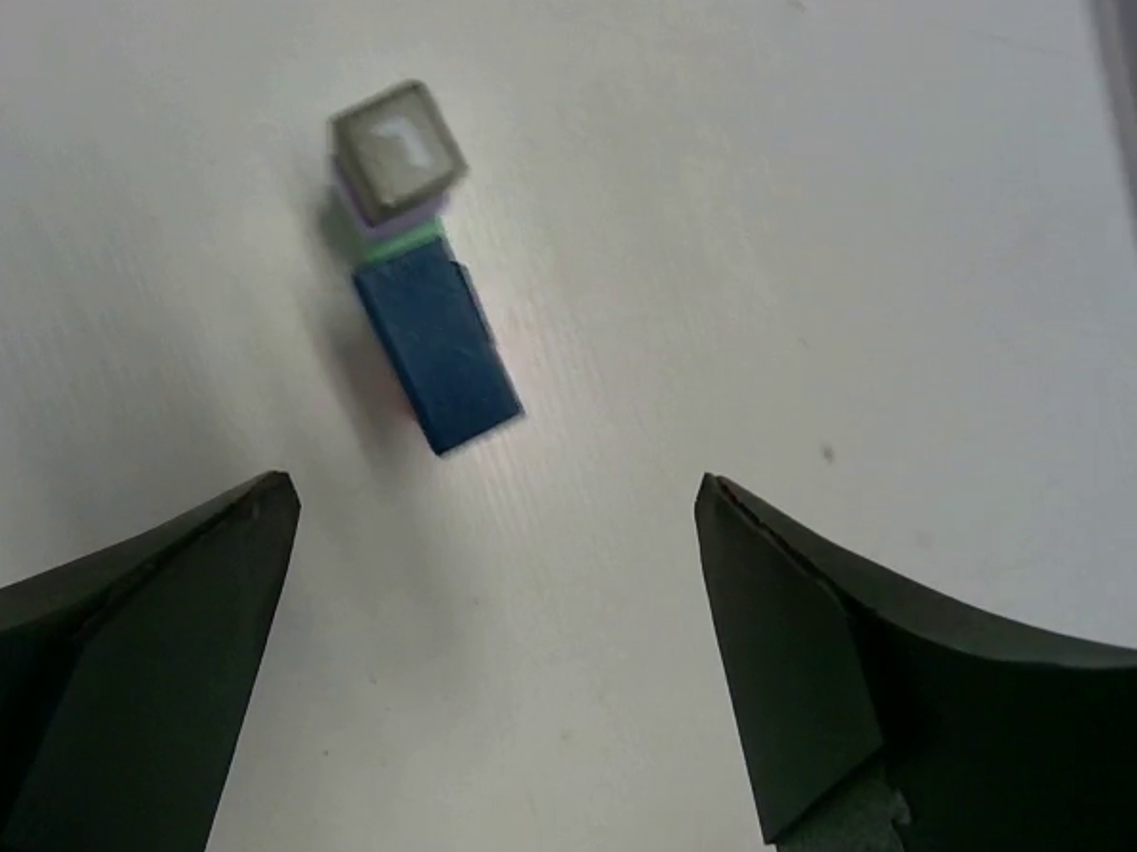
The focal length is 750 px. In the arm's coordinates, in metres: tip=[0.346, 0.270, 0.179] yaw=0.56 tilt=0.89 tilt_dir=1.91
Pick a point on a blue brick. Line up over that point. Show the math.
Blue brick: at (418, 298)
Going straight down, the gripper lands at: (434, 456)
Offset right in the picture ≈ -0.004 m
Offset up in the picture ≈ 0.048 m
Picture right, in the arm's axes = (cos(yaw), sin(yaw)) = (cos(0.56), sin(0.56)) = (0.847, 0.531)
Picture up, in the arm's axes = (-sin(yaw), cos(yaw)) = (-0.531, 0.847)
Move = offset right * picture right + offset up * picture up = -0.004 * (0.847, 0.531) + 0.048 * (-0.531, 0.847) = (-0.029, 0.039) m
Goal = tip + move = (0.346, 0.270) + (-0.029, 0.039) = (0.317, 0.309) m
Distance to move = sqrt((-0.029)^2 + 0.039^2) = 0.049 m
Lined up already (within 0.02 m)? 0.049 >= 0.02, so no
